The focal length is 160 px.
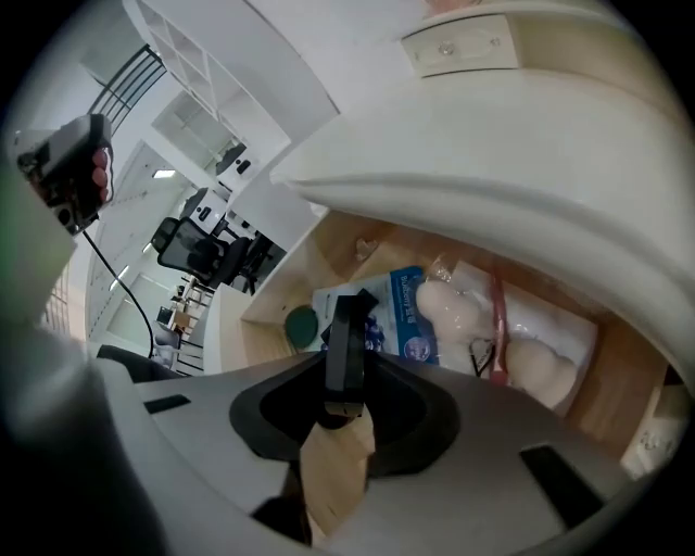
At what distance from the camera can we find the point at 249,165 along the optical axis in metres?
1.376

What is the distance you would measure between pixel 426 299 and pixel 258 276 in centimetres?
192.3

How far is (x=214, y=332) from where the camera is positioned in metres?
0.156

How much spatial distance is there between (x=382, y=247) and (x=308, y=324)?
14.3 centimetres

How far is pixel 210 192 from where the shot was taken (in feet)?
4.430

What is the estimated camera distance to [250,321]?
193mm

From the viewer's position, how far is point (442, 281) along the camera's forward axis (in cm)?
14.9

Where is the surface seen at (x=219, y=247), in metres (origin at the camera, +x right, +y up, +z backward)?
(-1.311, 0.281, -1.424)

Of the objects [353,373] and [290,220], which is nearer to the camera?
[353,373]

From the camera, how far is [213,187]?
171.5 centimetres

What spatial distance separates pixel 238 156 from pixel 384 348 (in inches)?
80.22

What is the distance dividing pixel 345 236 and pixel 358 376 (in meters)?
0.167

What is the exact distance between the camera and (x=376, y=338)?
162 mm

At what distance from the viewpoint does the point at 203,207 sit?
1347 millimetres

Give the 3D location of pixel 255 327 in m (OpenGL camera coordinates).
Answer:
(-0.122, -0.070, -0.195)

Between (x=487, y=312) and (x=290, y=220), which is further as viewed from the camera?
(x=290, y=220)

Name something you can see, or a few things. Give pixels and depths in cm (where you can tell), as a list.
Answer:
- blue-and-white printed packet [413, 311]: 15.7 cm
- clear wrapper [462, 311]
- thin red strip [497, 327]: 10.5 cm
- curved white tabletop [521, 153]
- slim black makeup stick [346, 337]: 9.7 cm
- pale wooden drawer [326, 242]: 20.0 cm

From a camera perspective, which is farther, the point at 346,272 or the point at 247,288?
the point at 247,288
